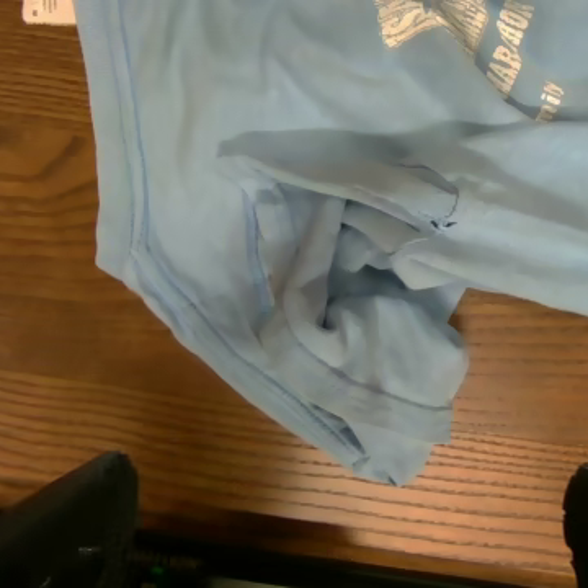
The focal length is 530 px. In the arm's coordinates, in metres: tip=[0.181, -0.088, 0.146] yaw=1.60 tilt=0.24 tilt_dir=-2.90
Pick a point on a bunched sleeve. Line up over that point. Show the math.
Bunched sleeve: at (361, 334)
Spot straight below the gripper: (369, 315)
Error right in the image ≈ -0.003 m
Error up in the image ≈ -0.007 m
Image right, in the arm's axes = (cos(yaw), sin(yaw)) = (cos(1.60), sin(1.60)) = (-0.029, 1.000)
Image up, in the arm's axes = (-sin(yaw), cos(yaw)) = (-1.000, -0.029)
Move = error right × image right + error up × image up = -0.003 × (-0.029, 1.000) + (-0.007) × (-1.000, -0.029) = (0.007, -0.003) m
Target = tip + move = (0.181, -0.088) + (0.007, -0.003) = (0.188, -0.091) m
Distance to move = √(0.007² + (-0.003)²) = 0.008 m
Lined up already (within 0.02 m)? 0.008 < 0.02, so yes
